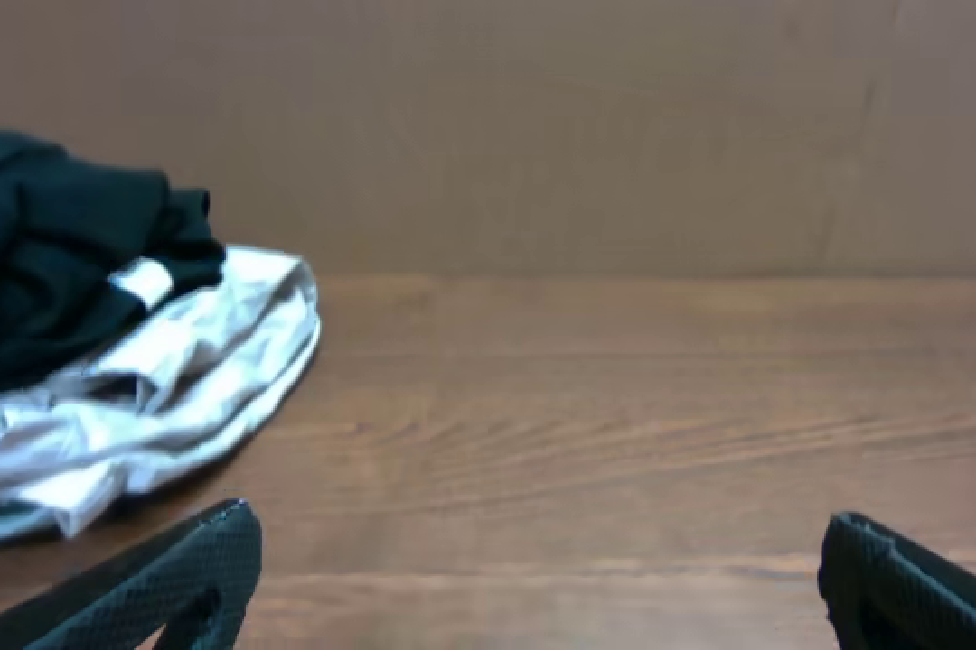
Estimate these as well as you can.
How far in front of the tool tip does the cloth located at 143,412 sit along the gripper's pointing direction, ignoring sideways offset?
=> Approximately 18.6cm
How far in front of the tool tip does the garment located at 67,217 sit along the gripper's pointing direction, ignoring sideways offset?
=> Approximately 22.6cm
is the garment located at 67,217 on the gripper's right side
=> No
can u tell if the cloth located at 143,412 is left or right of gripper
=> Left
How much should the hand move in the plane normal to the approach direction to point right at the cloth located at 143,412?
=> Left: 21.3cm; down: 10.5cm
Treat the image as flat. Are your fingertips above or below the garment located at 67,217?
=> Below
